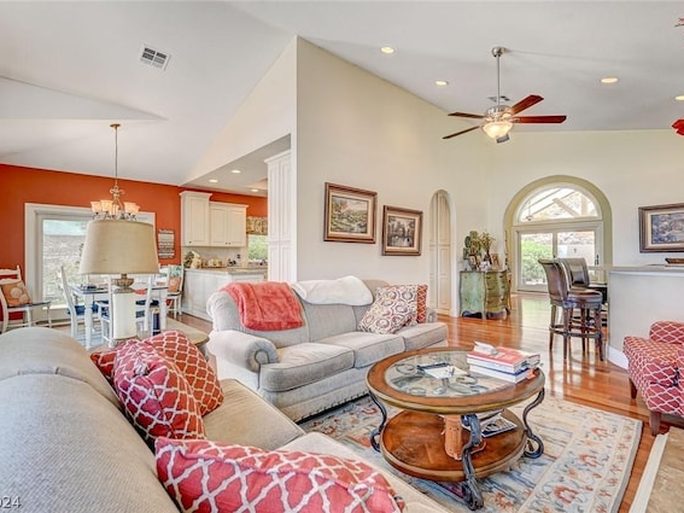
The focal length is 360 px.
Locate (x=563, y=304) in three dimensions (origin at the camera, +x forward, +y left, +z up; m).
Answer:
(4.19, -2.55, -0.55)

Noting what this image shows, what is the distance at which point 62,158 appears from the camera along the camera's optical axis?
568cm

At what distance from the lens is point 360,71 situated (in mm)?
4833

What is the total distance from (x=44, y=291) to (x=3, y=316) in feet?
2.20

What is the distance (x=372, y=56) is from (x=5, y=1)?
3628 mm

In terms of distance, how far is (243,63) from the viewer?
4.55m

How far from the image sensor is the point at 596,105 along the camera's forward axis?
16.3 ft

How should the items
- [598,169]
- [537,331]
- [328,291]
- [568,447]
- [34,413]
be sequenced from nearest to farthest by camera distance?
[34,413] → [568,447] → [328,291] → [537,331] → [598,169]

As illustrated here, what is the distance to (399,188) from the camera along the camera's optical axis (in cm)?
549

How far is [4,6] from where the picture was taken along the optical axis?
3.12 metres

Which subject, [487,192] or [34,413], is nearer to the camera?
[34,413]

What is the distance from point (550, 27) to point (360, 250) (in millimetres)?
3057

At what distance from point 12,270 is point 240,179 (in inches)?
152

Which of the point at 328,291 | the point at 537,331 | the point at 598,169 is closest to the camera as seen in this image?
the point at 328,291

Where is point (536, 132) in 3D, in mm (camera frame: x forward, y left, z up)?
(7596, -4051, 2603)

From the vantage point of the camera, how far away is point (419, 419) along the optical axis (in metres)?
2.31

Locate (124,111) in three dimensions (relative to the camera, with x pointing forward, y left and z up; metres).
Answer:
(4.81, 2.99, 1.99)

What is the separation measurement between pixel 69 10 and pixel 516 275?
31.4 feet

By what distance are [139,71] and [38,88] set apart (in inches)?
49.3

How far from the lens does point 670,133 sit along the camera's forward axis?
6.34 m

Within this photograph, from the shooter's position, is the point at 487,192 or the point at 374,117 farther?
the point at 487,192

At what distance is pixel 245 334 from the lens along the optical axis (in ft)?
8.91

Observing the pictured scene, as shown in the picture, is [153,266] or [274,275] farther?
[274,275]
